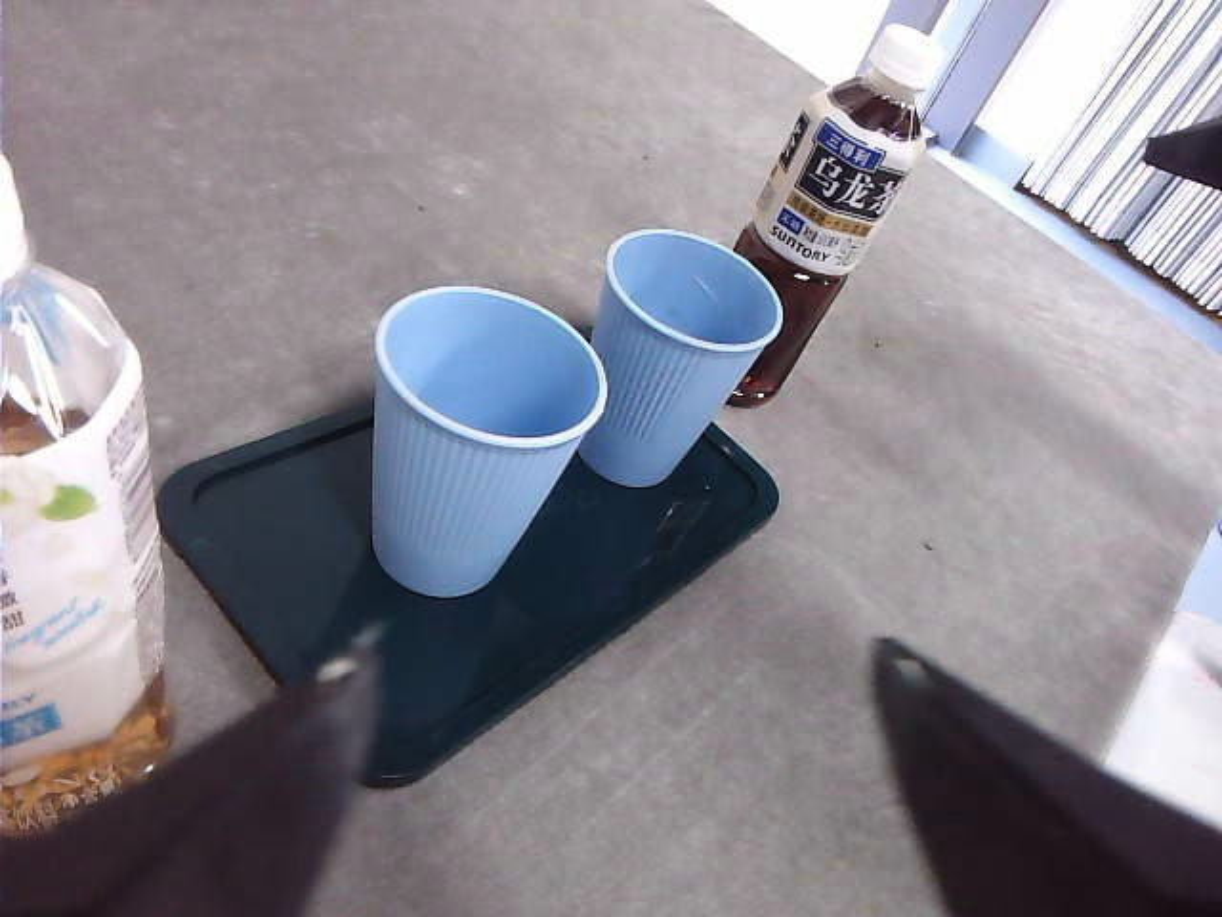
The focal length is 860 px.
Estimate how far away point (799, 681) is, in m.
0.406
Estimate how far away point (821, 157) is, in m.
0.419
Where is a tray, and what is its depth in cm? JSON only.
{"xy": [264, 516], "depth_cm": 37.1}
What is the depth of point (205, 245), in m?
0.478
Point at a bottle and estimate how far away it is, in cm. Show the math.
Position in the image: (854, 144)
Edges: (766, 184), (868, 241)
Size in the image = sqrt((868 - 766)^2 + (241 - 184)^2) = 117 px
Physical size: about 6.0 cm
Depth = focal length * physical size / size in the image = 860 * 6.0 / 117 = 44.1 cm
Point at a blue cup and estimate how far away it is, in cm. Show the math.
Position in the image: (489, 396)
Edges: (487, 582), (491, 292)
Size in the image = sqrt((491 - 487)^2 + (582 - 292)^2) = 290 px
Physical size: about 12.1 cm
Depth = focal length * physical size / size in the image = 860 * 12.1 / 290 = 35.9 cm
